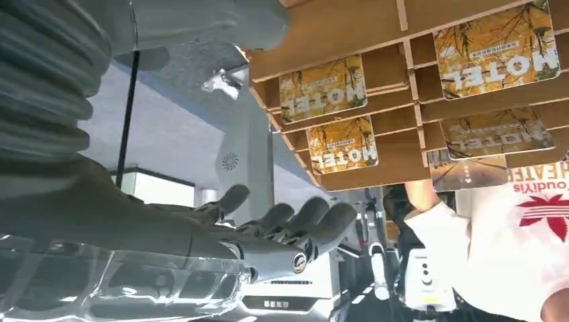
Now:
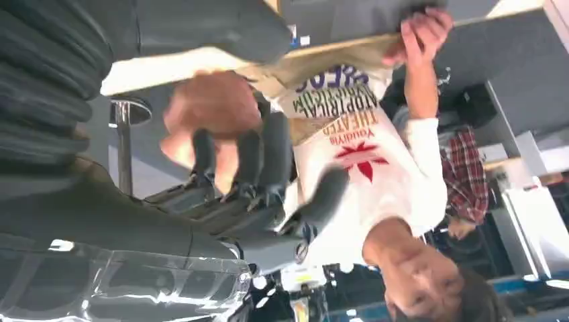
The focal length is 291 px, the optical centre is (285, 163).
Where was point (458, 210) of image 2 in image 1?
out of view
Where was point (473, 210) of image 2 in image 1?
out of view
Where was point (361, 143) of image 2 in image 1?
[556, 196]
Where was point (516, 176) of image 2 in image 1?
out of view
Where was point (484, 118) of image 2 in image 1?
out of view
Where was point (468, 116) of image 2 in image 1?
out of view
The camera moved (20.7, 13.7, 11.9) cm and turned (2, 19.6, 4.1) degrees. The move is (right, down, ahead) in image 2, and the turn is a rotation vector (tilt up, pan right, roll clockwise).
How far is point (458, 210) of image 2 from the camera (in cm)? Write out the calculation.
In image 1: out of view, so can't triangulate
Estimated depth ≈ 210.9 cm
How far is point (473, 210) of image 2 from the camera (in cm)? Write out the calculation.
In image 1: out of view, so can't triangulate
Estimated depth ≈ 206.7 cm
